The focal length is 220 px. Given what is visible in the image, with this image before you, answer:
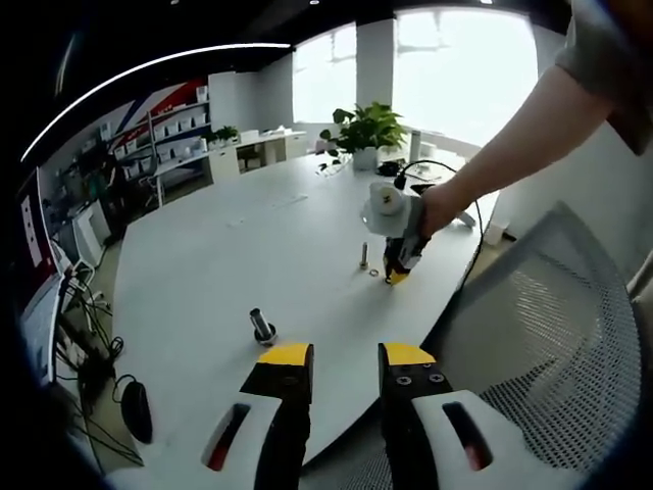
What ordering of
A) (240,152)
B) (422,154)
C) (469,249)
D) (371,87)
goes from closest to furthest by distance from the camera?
(469,249), (422,154), (371,87), (240,152)

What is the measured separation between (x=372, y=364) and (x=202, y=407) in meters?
0.260

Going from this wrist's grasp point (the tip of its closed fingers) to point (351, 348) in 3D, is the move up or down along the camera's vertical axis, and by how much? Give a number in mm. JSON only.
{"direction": "down", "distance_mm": 97}

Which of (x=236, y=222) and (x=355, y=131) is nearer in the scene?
(x=236, y=222)

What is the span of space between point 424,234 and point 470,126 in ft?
7.912

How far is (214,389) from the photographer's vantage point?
0.219 meters

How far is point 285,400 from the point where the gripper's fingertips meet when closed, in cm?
6.7

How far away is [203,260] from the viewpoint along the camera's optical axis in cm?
45.9

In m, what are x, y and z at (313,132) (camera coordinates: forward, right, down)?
(3.713, -0.574, -2.227)

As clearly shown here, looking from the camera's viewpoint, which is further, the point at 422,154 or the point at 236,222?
the point at 422,154

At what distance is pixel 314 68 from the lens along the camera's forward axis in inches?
116.62

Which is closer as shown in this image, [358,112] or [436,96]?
[358,112]

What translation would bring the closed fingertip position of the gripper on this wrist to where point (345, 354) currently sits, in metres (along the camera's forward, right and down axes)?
(0.161, 0.005, 0.103)

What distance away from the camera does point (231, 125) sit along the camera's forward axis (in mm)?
4318

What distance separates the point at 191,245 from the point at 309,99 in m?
4.041

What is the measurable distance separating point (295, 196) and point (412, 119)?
2.320 m

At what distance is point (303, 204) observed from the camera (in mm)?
700

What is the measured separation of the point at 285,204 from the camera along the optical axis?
701 millimetres

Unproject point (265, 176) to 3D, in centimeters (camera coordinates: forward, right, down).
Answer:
(101.7, -39.9, -36.9)

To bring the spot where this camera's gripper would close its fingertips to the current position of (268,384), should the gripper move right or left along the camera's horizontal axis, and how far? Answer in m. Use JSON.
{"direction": "left", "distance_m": 0.026}

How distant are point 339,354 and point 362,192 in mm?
616

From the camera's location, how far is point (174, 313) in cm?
32.0

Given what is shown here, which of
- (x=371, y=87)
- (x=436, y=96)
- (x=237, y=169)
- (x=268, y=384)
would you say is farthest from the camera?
(x=237, y=169)

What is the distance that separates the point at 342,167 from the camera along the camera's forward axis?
107.4 centimetres

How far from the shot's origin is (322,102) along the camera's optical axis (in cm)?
323.0

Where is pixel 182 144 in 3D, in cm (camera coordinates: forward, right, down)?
(372.7, -395.7, -253.4)

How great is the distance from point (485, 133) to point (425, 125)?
0.748m
